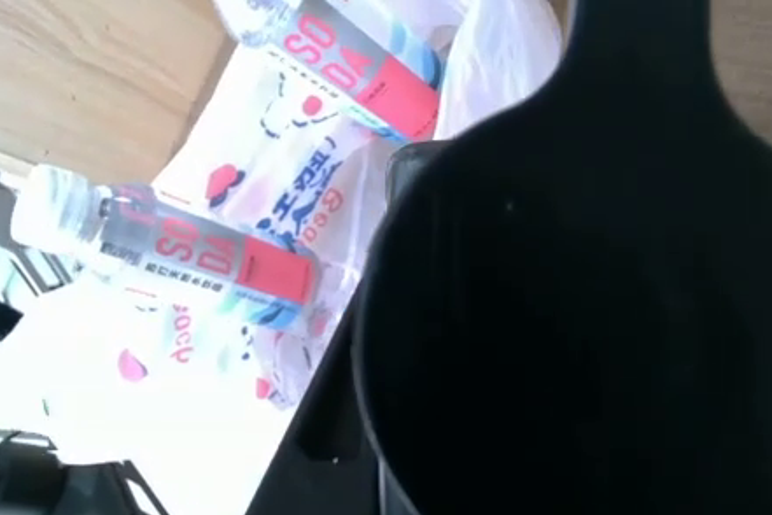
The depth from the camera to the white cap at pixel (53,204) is 10.5 inches.
